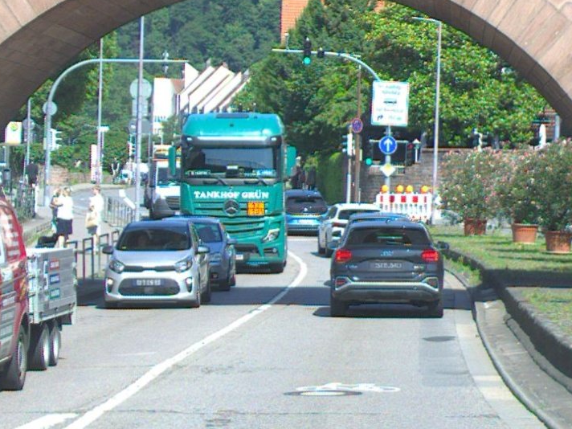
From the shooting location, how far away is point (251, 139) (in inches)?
2526

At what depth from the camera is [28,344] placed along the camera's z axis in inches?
991

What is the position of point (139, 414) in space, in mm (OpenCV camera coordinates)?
(-1198, 1617, 22463)

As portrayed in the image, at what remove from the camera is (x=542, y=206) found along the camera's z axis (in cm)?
7569

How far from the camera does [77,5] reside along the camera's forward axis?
43603 mm

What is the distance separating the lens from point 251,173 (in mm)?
63781

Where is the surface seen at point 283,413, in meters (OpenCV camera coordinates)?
(-0.01, 1.63, 22.70)

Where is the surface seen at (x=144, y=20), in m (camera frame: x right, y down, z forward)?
(-2.56, -3.47, 49.91)

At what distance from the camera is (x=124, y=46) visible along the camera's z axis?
5043cm

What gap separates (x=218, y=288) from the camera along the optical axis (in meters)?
46.5

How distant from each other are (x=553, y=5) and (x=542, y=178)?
107ft

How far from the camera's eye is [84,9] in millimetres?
44477

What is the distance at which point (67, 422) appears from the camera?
21497mm

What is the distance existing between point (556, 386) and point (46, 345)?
15.9 ft
